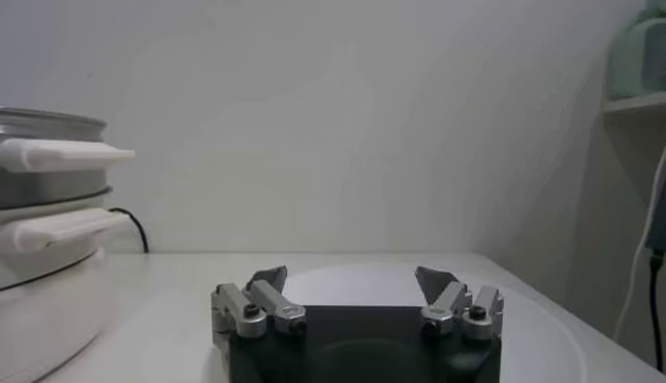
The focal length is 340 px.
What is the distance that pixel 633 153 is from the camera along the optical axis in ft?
2.243

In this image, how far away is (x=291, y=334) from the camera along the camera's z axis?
0.142 m

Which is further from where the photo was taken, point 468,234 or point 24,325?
point 468,234

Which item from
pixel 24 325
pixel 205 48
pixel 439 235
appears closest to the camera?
pixel 24 325

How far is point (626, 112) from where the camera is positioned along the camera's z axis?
65.3cm

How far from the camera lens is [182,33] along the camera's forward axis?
0.599m

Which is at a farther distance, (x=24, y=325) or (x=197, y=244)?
(x=197, y=244)

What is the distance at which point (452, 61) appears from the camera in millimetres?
630

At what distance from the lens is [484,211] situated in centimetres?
67.7

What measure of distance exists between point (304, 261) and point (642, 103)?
2.162 ft

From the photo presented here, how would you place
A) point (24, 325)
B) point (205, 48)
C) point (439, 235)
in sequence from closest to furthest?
1. point (24, 325)
2. point (205, 48)
3. point (439, 235)

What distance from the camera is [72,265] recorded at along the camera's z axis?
30.5 centimetres

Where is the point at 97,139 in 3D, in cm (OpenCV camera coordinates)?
(-24.0, -5.3, 33.8)

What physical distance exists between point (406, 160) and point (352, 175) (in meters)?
0.107

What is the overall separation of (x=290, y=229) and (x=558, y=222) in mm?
542

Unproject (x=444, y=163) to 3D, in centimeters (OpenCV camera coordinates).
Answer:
(20.8, -5.6, 65.7)

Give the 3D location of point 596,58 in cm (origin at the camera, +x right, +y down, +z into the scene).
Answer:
(49.9, -25.7, 64.8)

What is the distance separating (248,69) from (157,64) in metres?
0.161

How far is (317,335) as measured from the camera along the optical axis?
5.60 inches

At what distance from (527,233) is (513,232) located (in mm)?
29

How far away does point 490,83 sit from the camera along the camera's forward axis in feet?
2.102

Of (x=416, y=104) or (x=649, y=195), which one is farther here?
(x=649, y=195)

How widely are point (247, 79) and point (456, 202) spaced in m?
0.459
